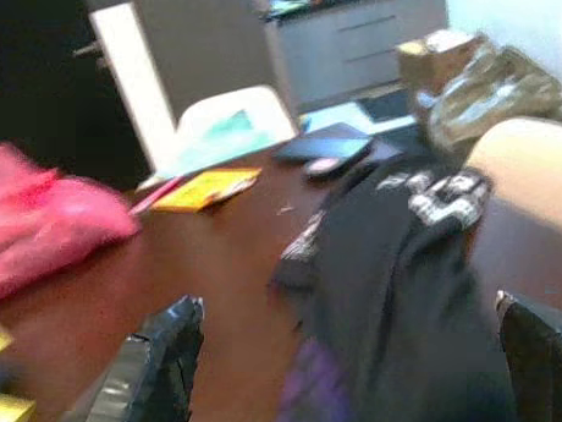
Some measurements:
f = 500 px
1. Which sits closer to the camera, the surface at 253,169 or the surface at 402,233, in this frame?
the surface at 402,233
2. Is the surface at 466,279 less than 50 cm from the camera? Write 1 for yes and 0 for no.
1
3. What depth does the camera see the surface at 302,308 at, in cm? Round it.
40 cm
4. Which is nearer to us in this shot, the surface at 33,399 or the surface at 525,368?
the surface at 525,368
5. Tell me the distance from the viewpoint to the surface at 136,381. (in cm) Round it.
8 cm
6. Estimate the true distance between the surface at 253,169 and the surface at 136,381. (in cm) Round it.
72 cm
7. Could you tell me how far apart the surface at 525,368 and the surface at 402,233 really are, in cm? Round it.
32 cm
